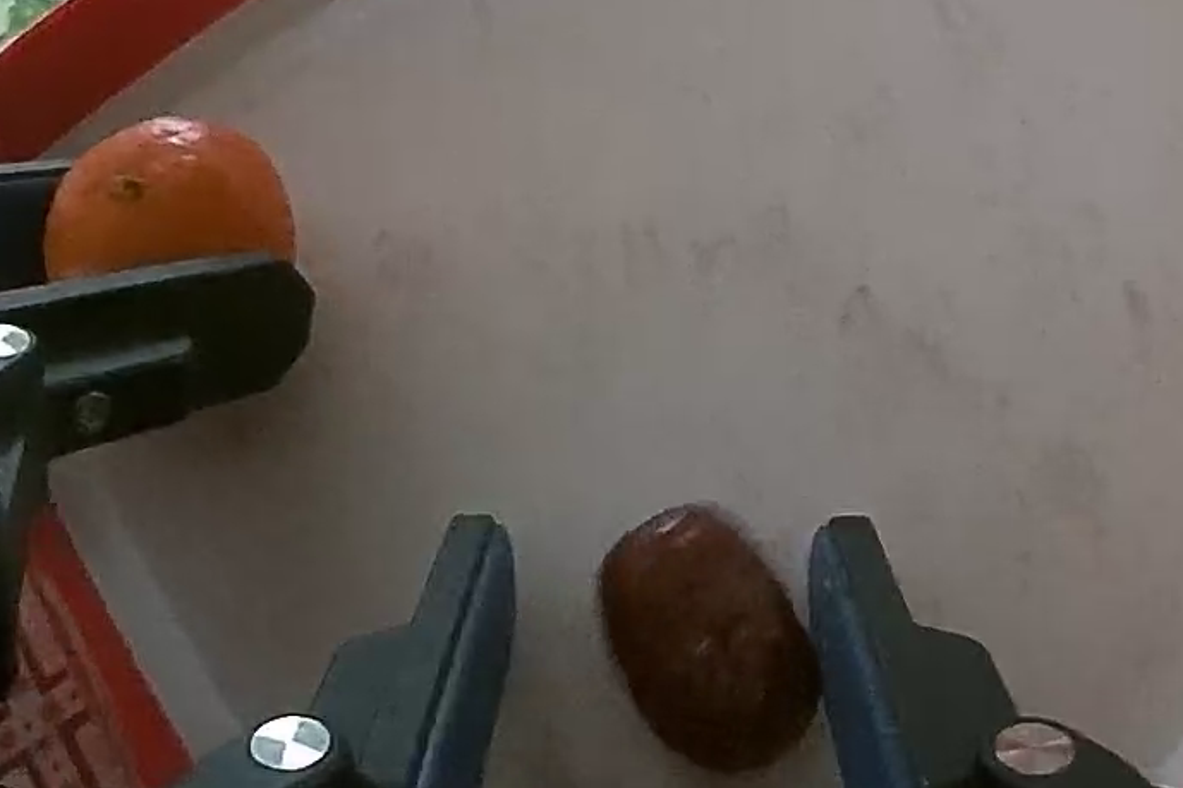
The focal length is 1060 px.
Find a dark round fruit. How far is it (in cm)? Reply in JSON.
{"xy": [708, 644], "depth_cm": 11.0}
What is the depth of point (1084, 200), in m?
0.155
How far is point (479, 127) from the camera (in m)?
0.172
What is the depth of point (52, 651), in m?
0.133
